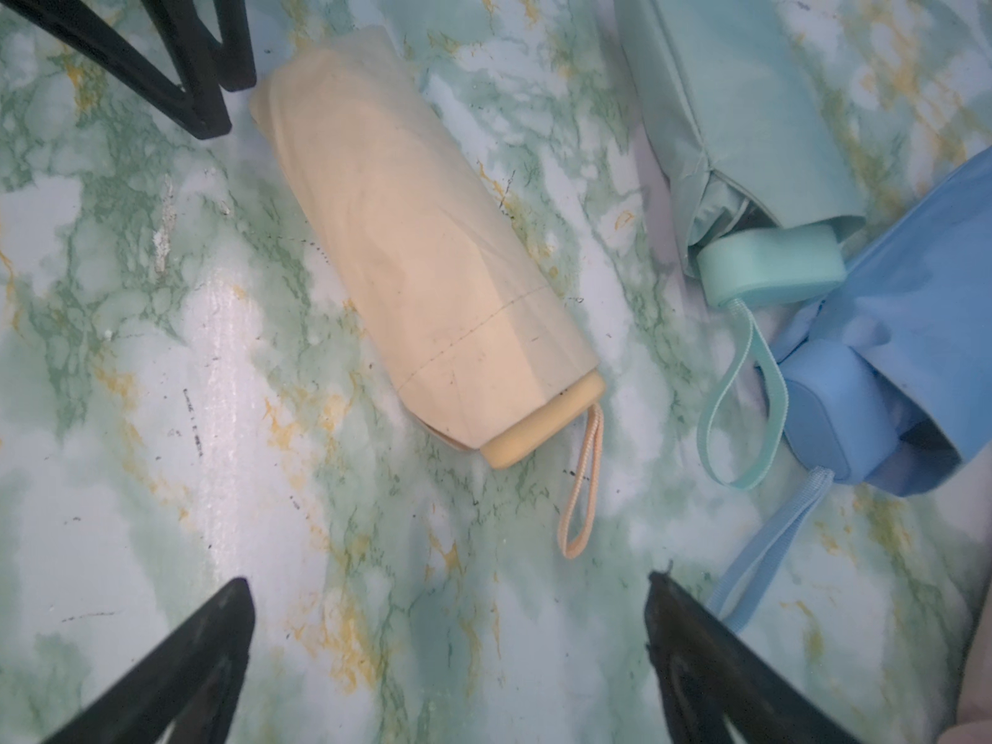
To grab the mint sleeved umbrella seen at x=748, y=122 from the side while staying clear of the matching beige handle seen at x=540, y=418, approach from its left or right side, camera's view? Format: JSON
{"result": "right"}
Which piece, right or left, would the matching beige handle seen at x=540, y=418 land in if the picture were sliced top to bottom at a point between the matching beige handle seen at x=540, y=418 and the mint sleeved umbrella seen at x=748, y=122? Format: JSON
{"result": "left"}
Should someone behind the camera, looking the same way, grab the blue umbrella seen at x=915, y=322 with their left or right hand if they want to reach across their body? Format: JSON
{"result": "left"}
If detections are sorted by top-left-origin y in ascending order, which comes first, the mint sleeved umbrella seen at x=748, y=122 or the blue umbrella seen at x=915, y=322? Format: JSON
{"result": "the mint sleeved umbrella"}
